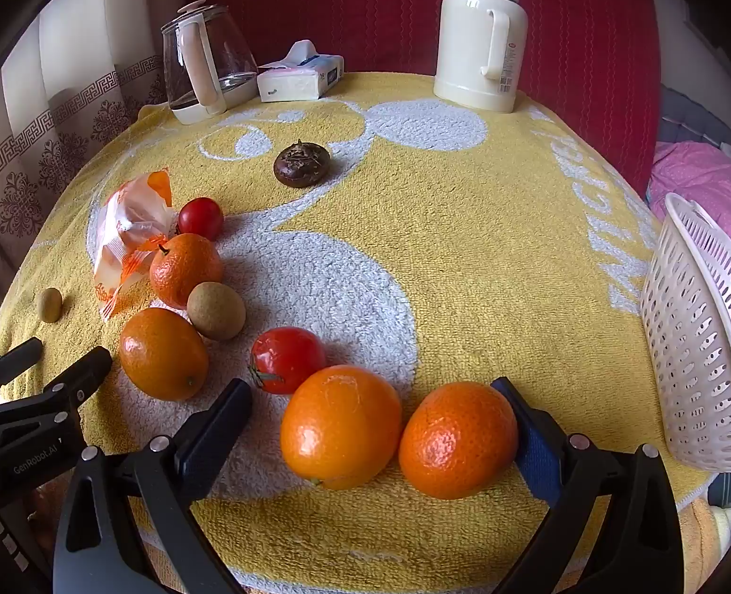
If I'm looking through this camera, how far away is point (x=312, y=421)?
The camera is 0.07 m from point (x=312, y=421).
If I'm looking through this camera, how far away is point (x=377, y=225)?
The camera is 0.17 m from point (x=377, y=225).
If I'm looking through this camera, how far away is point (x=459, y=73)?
The camera is 0.29 m from point (x=459, y=73).
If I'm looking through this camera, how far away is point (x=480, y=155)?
The camera is 0.22 m from point (x=480, y=155).
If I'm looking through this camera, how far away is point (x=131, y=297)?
The camera is 0.14 m from point (x=131, y=297).
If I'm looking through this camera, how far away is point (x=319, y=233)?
The camera is 0.16 m from point (x=319, y=233).
